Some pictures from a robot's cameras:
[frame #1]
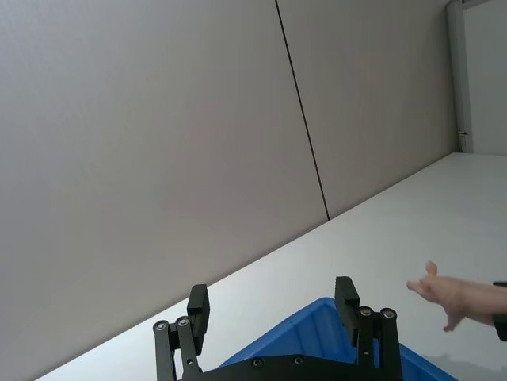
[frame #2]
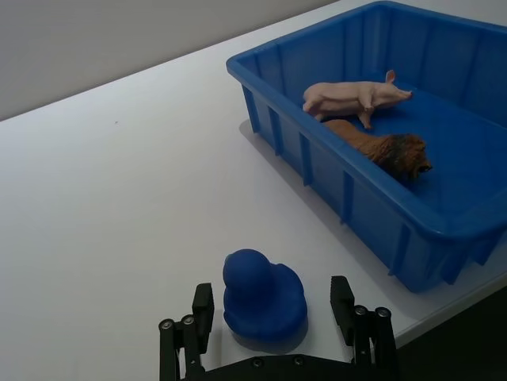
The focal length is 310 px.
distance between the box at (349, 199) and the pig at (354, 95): 0.115 m
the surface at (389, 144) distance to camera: 0.203 m
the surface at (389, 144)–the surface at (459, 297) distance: 0.097 m
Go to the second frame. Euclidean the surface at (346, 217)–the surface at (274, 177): 0.071 m
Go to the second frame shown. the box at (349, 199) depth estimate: 0.187 m
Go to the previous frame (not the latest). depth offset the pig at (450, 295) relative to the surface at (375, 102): -0.422 m
